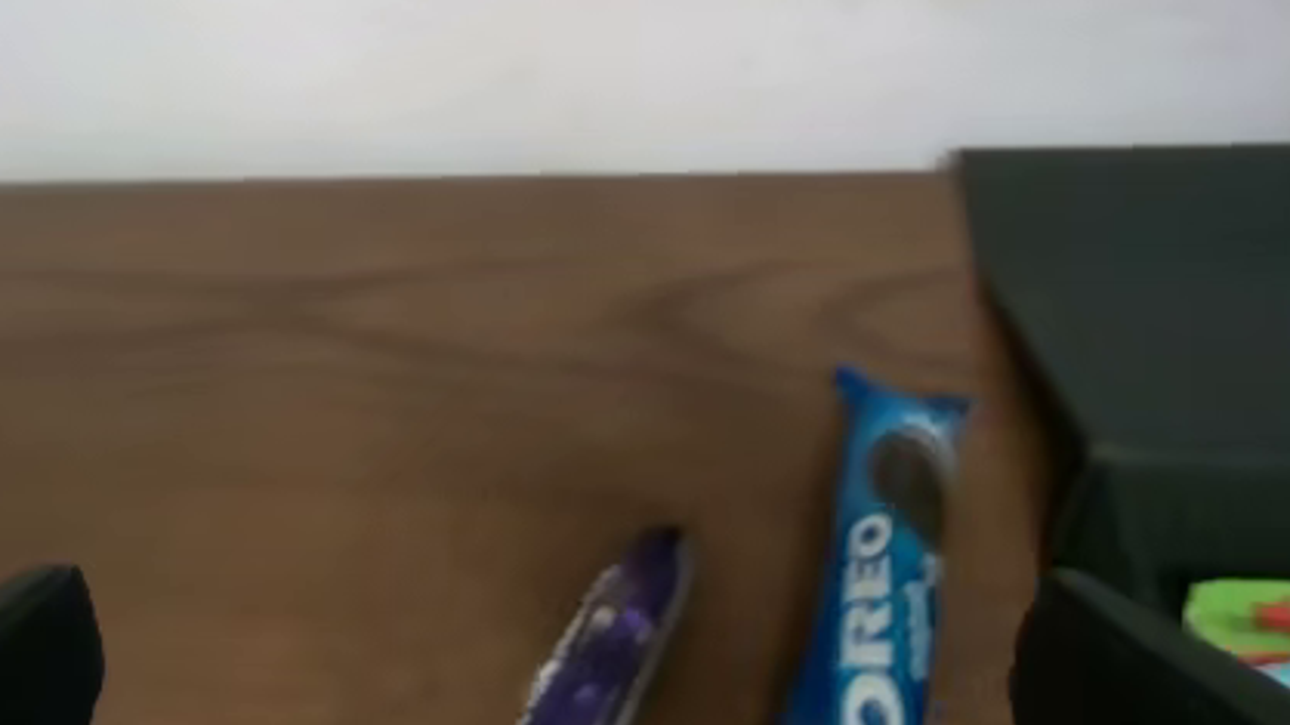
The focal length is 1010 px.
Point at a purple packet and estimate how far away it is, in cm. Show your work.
Position in the image: (587, 686)
Edges: (544, 660), (637, 702)
Size in pixels = sqrt((637 - 544)^2 + (702 - 660)^2) = 102 px
Physical size: about 3.6 cm
Distance from the camera = focal length * physical size / size in pixels = 1010 * 3.6 / 102 = 35.6 cm
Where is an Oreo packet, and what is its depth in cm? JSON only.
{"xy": [874, 609], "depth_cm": 34.4}
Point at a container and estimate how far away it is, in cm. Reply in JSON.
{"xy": [1223, 331], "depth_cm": 39.9}
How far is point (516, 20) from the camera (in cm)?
54.4
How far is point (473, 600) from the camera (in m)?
0.407
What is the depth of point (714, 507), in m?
0.421
